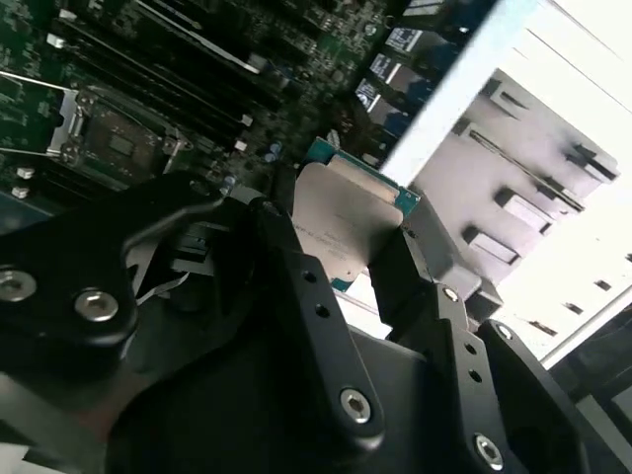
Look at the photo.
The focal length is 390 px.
Question: Which one is closer to the lens, the cpu at (341, 211) or the spot at pixel (446, 239), in this image?
1) the cpu at (341, 211)
2) the spot at pixel (446, 239)
Answer: 1

Question: The spot at pixel (291, 128) and the cpu at (341, 211): distance?
1) 90.0 centimeters
2) 54.8 centimeters
3) 20.3 centimeters
4) 33.4 centimeters
Answer: 3

Question: I'd like the distance from the camera to the spot at pixel (286, 367).
1) 7.0 centimeters
2) 1.6 centimeters
3) 3.4 centimeters
4) 14.6 centimeters
Answer: 1

Question: Is the spot at pixel (291, 128) less than 60 centimeters from the camera?
1) No
2) Yes
Answer: 2

Question: Camera-to-spot at pixel (390, 427) range?
1) 6.9 centimeters
2) 3.9 centimeters
Answer: 1

Question: distance camera the spot at pixel (614, 273)
1) 9.1 centimeters
2) 4.2 centimeters
3) 19.7 centimeters
4) 42.4 centimeters
Answer: 4

Question: From where this photo was taken, how far away is the spot at pixel (495, 112)?
1) 62.3 centimeters
2) 116.8 centimeters
3) 33.2 centimeters
4) 219.0 centimeters
Answer: 3

